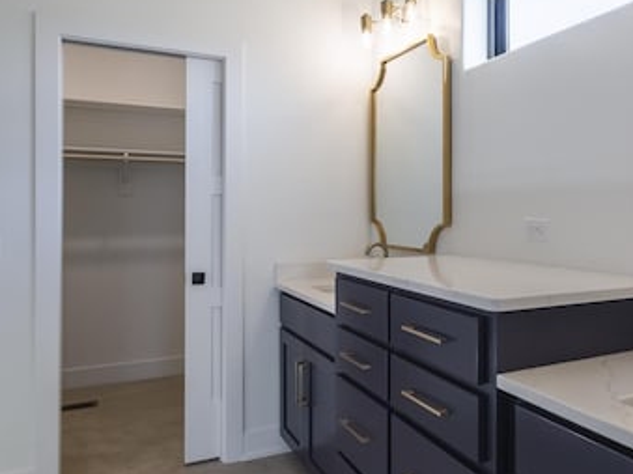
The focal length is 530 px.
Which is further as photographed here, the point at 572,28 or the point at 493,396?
the point at 572,28

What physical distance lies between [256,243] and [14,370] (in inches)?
45.7

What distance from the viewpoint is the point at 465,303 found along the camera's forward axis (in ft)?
4.03

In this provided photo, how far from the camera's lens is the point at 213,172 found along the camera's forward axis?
277 cm

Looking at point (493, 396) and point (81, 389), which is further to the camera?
point (81, 389)

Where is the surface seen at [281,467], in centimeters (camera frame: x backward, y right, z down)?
(-272, -16, 114)

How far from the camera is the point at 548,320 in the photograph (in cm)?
120

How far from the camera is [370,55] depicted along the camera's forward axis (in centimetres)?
298

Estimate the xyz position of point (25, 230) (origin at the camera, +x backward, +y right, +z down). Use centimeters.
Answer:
(-249, -123, -3)

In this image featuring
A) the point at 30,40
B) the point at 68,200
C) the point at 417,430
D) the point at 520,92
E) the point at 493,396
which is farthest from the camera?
the point at 68,200

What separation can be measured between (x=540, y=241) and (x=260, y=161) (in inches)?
59.2

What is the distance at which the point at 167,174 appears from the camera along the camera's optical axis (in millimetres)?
4148

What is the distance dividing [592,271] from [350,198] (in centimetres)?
156

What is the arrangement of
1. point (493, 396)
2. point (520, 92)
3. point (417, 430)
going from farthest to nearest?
point (520, 92) → point (417, 430) → point (493, 396)

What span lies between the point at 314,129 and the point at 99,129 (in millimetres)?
1807

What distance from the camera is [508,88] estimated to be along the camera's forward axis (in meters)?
1.96

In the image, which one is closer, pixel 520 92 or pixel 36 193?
pixel 520 92

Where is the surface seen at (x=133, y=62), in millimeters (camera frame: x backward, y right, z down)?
(-3890, -1241, -1220)

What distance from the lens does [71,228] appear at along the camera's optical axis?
3.95m

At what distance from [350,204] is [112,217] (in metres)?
1.93

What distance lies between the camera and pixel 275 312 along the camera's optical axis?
2860 millimetres

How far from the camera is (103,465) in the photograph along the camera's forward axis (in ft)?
9.16

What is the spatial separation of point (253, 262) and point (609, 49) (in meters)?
1.90
